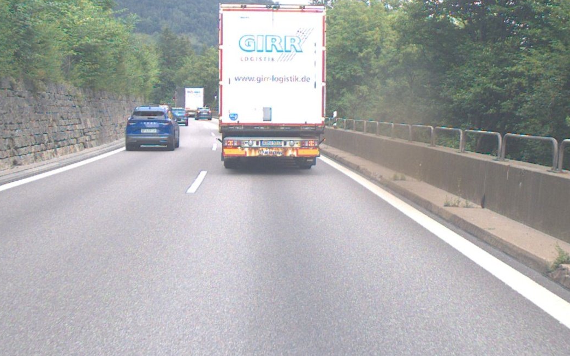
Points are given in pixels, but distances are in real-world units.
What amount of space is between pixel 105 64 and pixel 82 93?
12.0 ft

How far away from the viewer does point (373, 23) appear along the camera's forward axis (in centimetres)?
6633

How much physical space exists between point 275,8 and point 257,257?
11.7 meters

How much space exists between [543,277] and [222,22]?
13104 mm

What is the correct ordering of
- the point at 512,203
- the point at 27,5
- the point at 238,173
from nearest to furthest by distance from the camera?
the point at 512,203, the point at 238,173, the point at 27,5

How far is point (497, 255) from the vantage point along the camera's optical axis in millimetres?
9750

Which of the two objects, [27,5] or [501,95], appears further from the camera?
[501,95]

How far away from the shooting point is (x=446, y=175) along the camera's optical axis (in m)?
16.4

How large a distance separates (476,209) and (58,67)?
1883 centimetres

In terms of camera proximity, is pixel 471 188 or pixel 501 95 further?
pixel 501 95

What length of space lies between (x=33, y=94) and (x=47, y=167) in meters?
2.95

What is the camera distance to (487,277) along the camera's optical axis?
329 inches

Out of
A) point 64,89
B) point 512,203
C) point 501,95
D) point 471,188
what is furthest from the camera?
point 501,95

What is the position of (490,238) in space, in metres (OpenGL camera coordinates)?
(2.49, -0.70, -10.73)

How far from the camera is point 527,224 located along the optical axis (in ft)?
37.9

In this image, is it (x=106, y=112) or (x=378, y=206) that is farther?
(x=106, y=112)

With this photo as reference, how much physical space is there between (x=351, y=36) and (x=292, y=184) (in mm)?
47405

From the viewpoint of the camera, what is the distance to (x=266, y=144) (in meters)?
20.7

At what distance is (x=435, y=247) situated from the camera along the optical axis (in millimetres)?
10329

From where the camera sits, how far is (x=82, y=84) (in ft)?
111

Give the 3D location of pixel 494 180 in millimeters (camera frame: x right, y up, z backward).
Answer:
(3146, -30, -13203)

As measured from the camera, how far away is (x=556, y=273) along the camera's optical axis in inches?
331

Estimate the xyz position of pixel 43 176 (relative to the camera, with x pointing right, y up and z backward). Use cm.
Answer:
(-560, 5, -2064)
